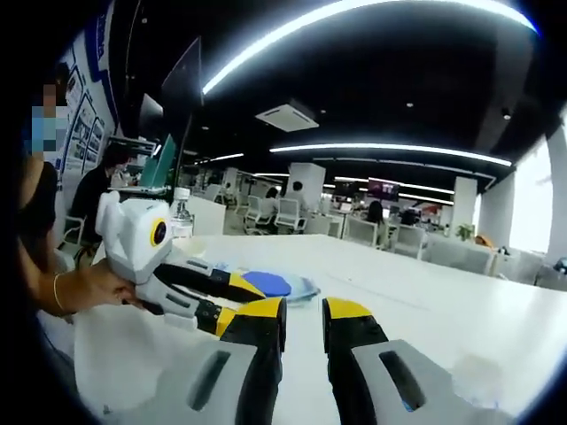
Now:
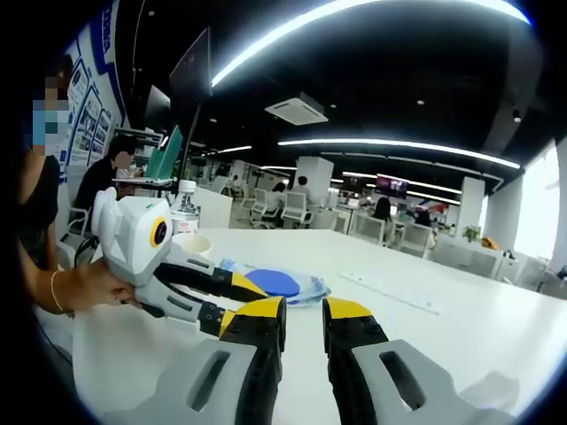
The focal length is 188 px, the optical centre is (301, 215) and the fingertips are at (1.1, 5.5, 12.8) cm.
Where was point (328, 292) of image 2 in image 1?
[318, 291]
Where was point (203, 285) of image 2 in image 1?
[201, 286]
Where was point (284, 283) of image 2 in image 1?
[277, 284]
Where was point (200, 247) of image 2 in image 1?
[197, 250]
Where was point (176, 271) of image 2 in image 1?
[175, 271]
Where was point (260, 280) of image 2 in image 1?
[255, 281]
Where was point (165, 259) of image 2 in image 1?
[164, 260]
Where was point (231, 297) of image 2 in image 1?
[229, 298]
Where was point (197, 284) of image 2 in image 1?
[195, 285]
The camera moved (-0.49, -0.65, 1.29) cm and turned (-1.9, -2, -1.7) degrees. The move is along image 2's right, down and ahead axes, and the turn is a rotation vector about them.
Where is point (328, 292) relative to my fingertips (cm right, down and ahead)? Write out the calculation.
Same point in image 1: (318, 291)
Lens distortion: small
With the camera's turn undone = (318, 291) rotated by (1.9, 2, 1.7) degrees = (322, 285)
Parallax in y = 285 - 292 = -7 px, too small to triangulate
Estimated depth ≈ 30.9 cm
Right of the camera ≈ 4.8 cm
Down from the camera ≈ 13.5 cm
Offset = (right, down, depth) - fingertips = (4.8, 13.5, 30.9) - (1.1, 5.5, 12.8) = (3.7, 8.0, 18.1) cm
Between the fingers? no
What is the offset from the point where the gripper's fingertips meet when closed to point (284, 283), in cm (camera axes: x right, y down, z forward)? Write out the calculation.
Same point in image 1: (277, 284)
Lens distortion: small
With the camera's turn undone = (277, 284) rotated by (1.9, 2, 1.7) degrees = (282, 276)
Parallax in y = 276 - 283 = -7 px, too small to triangulate
Estimated depth ≈ 34.0 cm
Right of the camera ≈ -3.1 cm
Down from the camera ≈ 13.0 cm
Offset = (right, down, depth) - fingertips = (-3.1, 13.0, 34.0) - (1.1, 5.5, 12.8) = (-4.2, 7.5, 21.2) cm
Between the fingers? no
